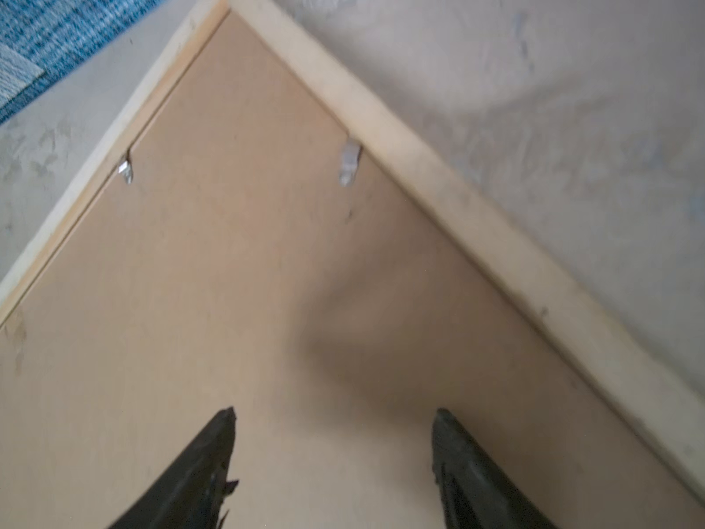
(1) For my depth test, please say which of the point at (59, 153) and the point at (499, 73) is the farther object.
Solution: the point at (59, 153)
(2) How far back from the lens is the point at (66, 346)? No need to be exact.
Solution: 191 millimeters
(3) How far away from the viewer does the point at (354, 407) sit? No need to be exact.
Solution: 125 millimeters
